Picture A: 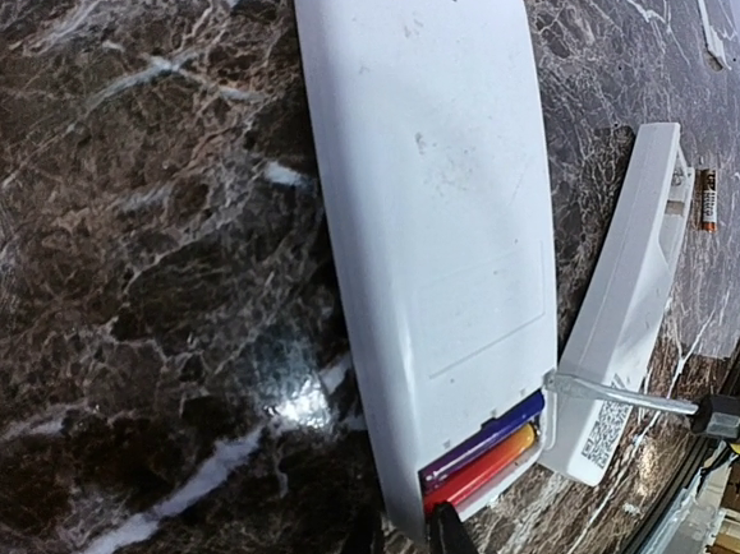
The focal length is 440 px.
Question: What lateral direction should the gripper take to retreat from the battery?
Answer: left

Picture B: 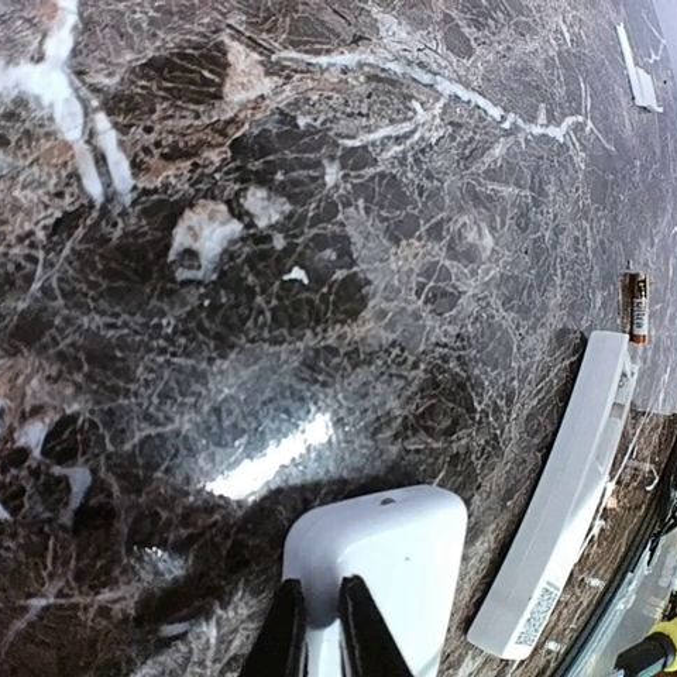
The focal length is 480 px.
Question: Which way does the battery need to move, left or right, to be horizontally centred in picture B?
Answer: left

